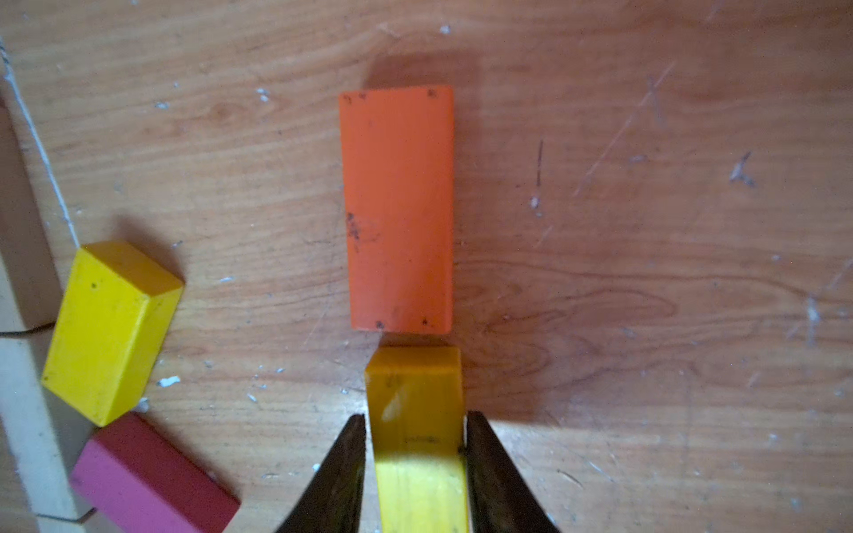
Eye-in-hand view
- Once the image is turned upside down by a half-turn rotation, is the orange block at x=395, y=123 on the left or right of the yellow block at x=122, y=295?
- Left
- To slide the printed plain block at x=134, y=476 horizontally in the image until it touches the orange block at x=395, y=123, which way does the printed plain block at x=134, y=476 move, right or left?
- Right
- Reading the picture downward from its upper edge, which comes last, the orange block at x=395, y=123 or the yellow block at x=122, y=295?
- The yellow block
- If the printed plain block at x=134, y=476 were picked up and set down right beside the orange block at x=395, y=123, would it have moved mostly toward the camera or away from the camera?
- Toward the camera
